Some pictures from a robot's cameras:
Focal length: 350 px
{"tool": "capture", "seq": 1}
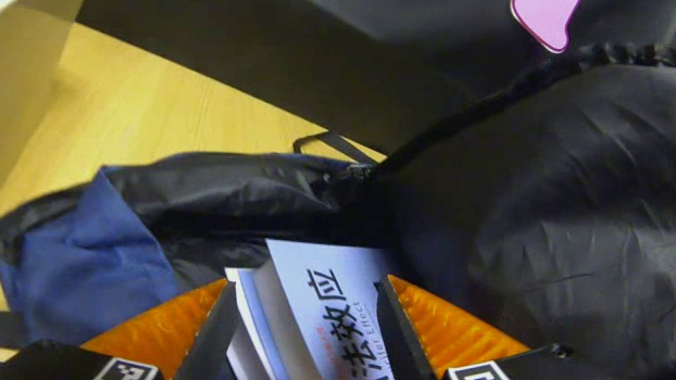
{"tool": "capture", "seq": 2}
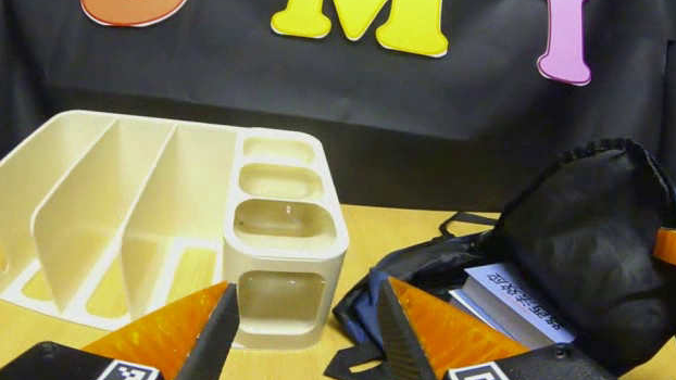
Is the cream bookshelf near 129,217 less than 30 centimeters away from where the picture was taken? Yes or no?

Yes.

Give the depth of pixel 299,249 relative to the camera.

Somewhere near 23.0 centimeters.

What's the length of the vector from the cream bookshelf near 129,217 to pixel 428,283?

approx 31.5 centimeters

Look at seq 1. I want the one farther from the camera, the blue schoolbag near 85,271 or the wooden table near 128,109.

My answer is the wooden table.

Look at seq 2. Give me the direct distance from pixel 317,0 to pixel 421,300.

About 60.8 centimeters.

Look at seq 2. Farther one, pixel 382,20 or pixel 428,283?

Pixel 382,20, it's more distant.

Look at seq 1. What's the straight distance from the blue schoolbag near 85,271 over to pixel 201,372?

9.5 centimeters

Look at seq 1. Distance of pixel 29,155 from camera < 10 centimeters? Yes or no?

No.

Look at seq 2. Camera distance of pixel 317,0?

Estimated at 54.2 centimeters.

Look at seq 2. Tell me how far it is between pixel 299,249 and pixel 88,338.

Roughly 21.3 centimeters.

